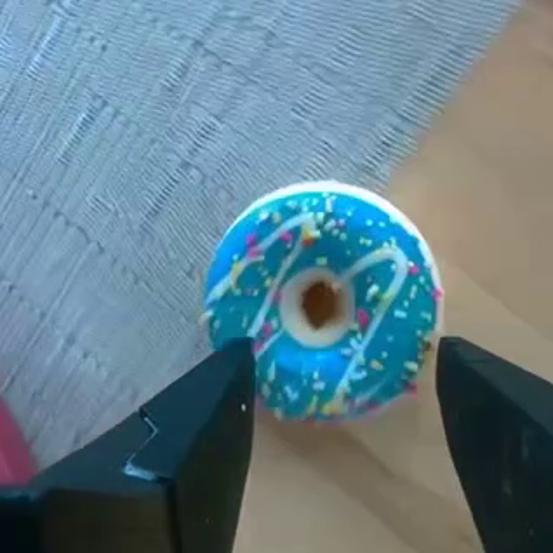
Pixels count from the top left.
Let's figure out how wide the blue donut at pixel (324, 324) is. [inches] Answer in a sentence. In reality, the blue donut at pixel (324, 324) is 1.8 inches wide.
